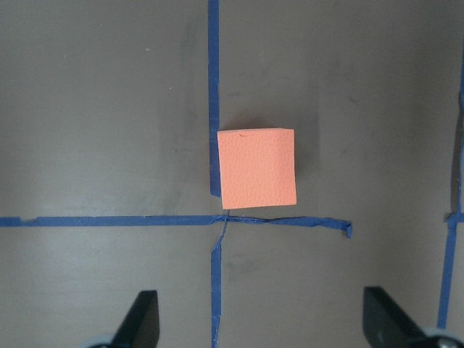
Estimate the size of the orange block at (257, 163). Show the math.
True size ≈ 6.0 cm
Edge pixels: (255, 129), (260, 206)
Size in the image = √((260 - 255)² + (206 - 129)²) = 77 px
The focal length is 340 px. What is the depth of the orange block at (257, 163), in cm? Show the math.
Depth = focal length × true size / size in the image = 340 × 6.0 / 77 = 26.5 cm
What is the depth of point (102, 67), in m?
0.31
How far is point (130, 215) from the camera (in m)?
0.33
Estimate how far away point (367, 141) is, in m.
0.32
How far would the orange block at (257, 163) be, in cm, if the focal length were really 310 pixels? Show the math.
Depth = focal length × true size / size in the image = 310 × 6.0 / 77 = 24.2 cm
